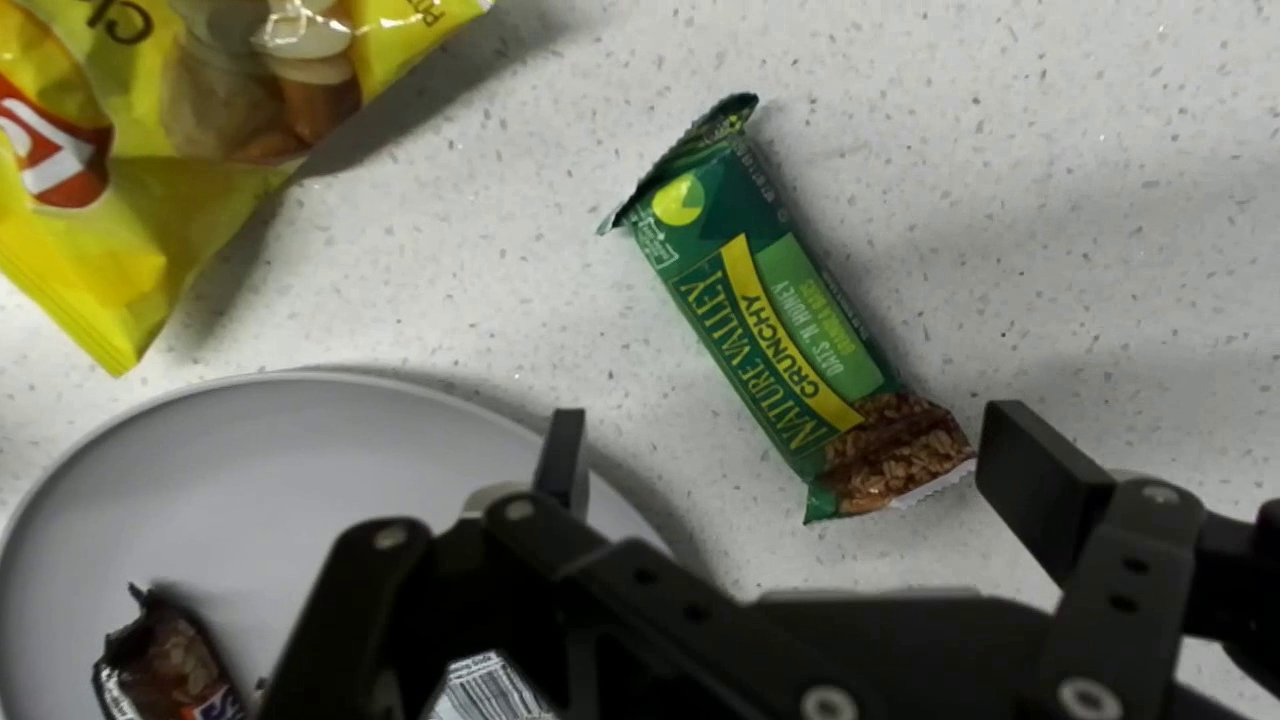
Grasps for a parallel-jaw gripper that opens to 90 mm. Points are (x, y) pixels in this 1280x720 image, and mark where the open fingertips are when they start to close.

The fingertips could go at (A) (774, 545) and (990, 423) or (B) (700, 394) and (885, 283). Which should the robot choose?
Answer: B

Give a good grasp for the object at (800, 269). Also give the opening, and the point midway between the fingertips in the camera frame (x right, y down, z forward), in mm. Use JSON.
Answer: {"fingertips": [[693, 383], [874, 268]], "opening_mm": 64, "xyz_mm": [41, -7, 222]}

